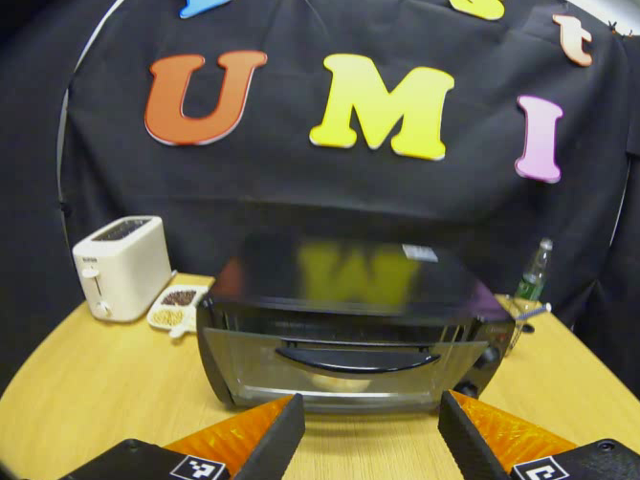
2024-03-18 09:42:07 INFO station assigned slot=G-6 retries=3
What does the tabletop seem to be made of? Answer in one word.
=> Wood
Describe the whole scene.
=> A black toaster oven sits in the middle of a light wooden table, with a white toaster and a small dish of food on the left and a clear bottle on the right. Behind the table hangs a black backdrop with large colourful letters on it. Two gripper fingers with orange parts reach in from the bottom of the view.
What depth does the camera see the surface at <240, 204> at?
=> About 0.685 m
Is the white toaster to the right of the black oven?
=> No, the white toaster is to the left of the oven.
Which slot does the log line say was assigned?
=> The log line says the assigned slot was G-6.
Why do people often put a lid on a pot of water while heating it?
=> A lid traps heat, so the water comes to the boil faster.
